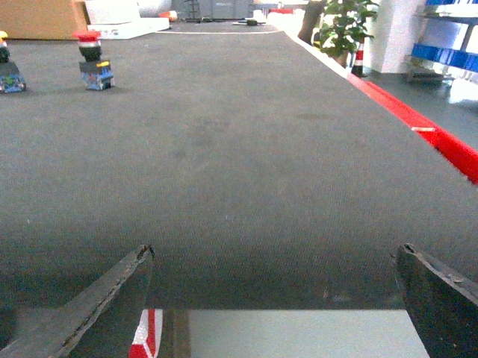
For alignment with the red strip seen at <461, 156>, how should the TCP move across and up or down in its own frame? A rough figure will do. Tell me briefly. Move the gripper 20 centimetres right and 5 centimetres down.
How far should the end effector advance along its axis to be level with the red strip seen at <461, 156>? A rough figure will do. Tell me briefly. Roughly 20 centimetres.
